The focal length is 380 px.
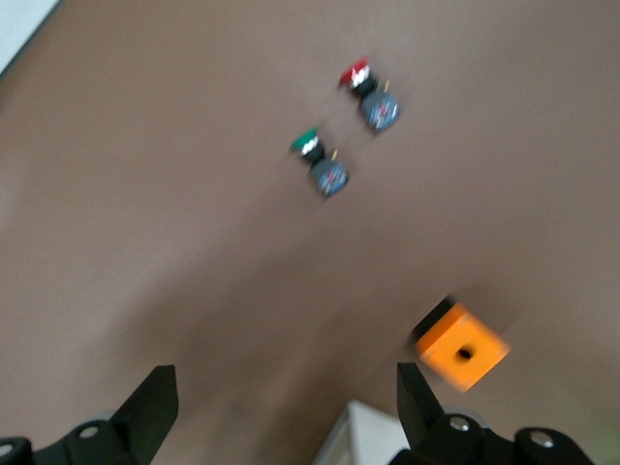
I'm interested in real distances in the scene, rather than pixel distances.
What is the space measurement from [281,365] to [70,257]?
1.108 feet

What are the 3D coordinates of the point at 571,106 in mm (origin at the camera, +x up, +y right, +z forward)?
(155, 314, 450)

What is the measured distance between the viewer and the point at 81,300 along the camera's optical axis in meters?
0.538

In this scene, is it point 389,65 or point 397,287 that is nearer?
point 389,65

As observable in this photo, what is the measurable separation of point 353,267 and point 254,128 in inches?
8.81

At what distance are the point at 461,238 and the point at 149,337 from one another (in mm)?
463

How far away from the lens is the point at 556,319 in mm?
516

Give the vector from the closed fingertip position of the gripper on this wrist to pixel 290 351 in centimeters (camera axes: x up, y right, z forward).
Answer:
(-11.1, -2.1, 38.2)

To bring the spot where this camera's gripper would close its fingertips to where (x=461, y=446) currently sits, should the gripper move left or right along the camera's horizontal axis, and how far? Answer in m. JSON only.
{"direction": "right", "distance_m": 0.049}

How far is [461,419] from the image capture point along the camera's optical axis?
0.103 metres

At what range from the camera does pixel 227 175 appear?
0.488 m

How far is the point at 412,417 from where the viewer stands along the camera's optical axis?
128 millimetres

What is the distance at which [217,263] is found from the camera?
518mm

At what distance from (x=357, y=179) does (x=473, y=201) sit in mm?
152

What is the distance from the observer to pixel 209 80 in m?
0.461

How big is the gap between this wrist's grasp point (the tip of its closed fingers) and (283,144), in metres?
0.357

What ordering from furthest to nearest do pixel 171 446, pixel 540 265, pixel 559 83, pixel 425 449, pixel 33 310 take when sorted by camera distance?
pixel 171 446 → pixel 33 310 → pixel 540 265 → pixel 559 83 → pixel 425 449

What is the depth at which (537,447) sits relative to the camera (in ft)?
0.303

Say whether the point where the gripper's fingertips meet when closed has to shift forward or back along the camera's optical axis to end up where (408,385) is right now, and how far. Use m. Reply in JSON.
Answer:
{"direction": "back", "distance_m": 0.029}

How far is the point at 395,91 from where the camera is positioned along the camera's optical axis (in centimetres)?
45.5

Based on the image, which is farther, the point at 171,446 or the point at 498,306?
the point at 171,446

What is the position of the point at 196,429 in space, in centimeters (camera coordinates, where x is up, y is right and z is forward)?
(-30.7, -18.2, 58.4)

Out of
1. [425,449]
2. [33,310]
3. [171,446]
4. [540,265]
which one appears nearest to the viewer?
[425,449]

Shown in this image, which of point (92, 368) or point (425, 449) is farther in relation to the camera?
point (92, 368)

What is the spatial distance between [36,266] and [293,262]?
36.7 cm

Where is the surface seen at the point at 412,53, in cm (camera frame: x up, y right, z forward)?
(21.5, 11.9, 44.4)

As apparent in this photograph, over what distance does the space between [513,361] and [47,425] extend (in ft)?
2.371
